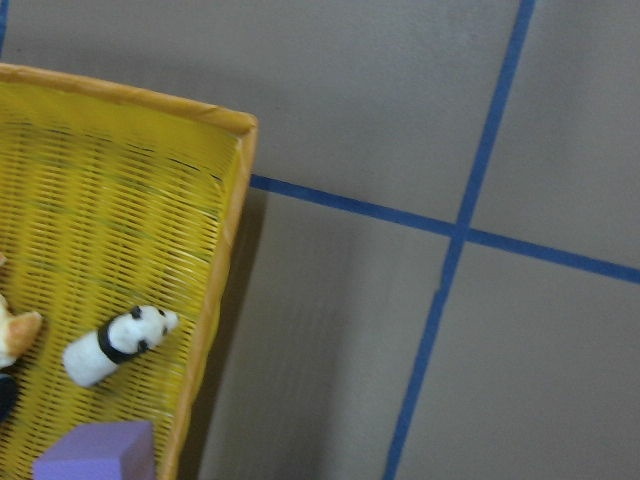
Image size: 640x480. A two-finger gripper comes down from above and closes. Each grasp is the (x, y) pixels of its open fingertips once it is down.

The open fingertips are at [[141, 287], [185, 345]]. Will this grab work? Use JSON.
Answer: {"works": true}

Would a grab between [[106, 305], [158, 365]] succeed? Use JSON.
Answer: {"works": true}

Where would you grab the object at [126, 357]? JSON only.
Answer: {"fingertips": [[111, 303], [150, 366]]}

